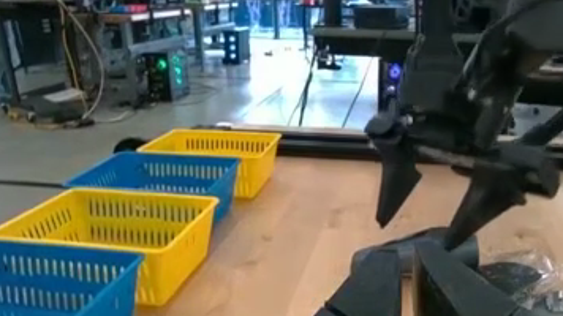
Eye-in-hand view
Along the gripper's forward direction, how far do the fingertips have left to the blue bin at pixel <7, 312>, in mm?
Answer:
233 mm.
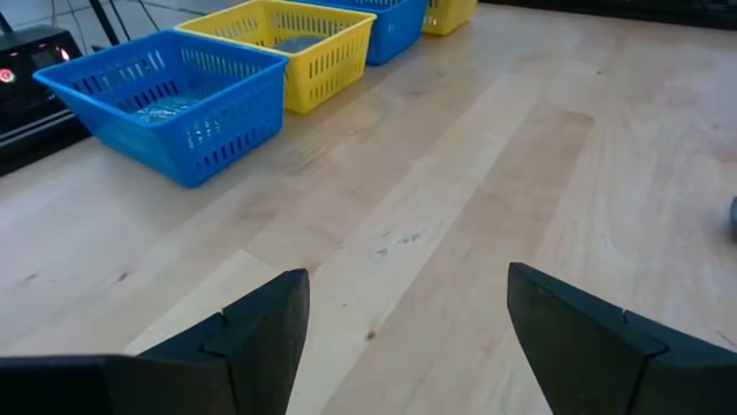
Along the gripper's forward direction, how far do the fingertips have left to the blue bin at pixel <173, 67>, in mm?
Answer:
260 mm.
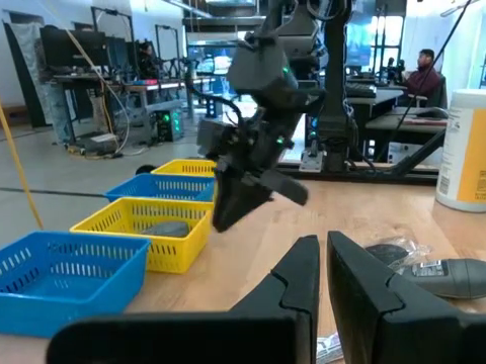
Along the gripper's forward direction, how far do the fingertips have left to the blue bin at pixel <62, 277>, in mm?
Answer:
231 mm.
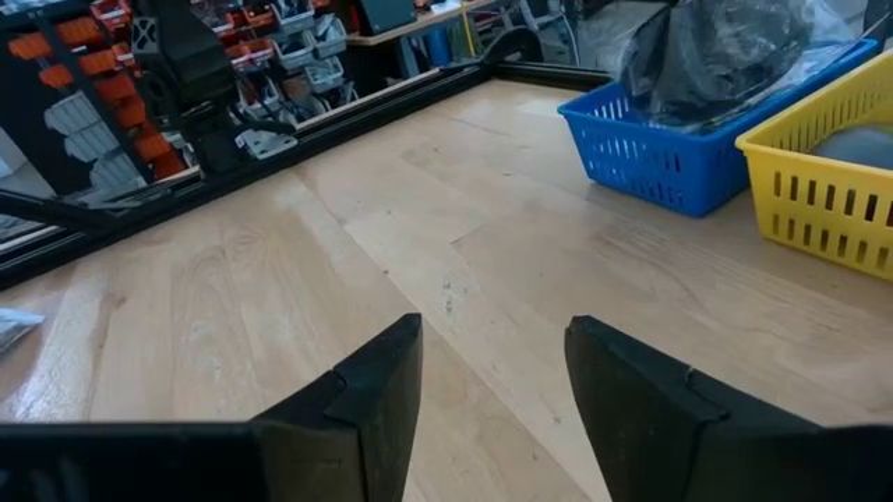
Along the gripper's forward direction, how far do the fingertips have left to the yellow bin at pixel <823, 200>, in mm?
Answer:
92 mm.
